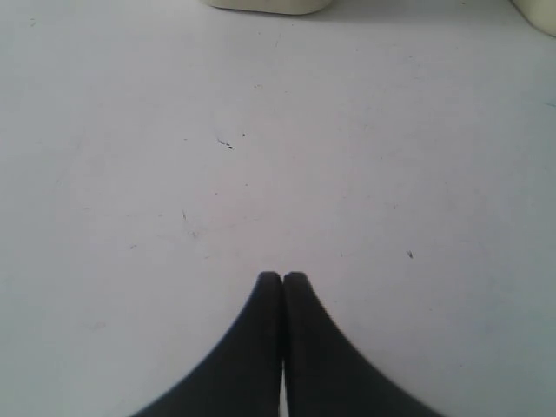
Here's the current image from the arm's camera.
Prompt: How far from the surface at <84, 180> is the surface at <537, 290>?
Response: 28.5 cm

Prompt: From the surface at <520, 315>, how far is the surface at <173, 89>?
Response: 29.5 cm

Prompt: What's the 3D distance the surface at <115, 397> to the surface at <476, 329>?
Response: 18.1 cm

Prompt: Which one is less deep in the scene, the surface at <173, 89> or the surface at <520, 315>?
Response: the surface at <520, 315>

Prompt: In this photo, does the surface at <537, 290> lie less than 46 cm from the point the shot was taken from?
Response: yes

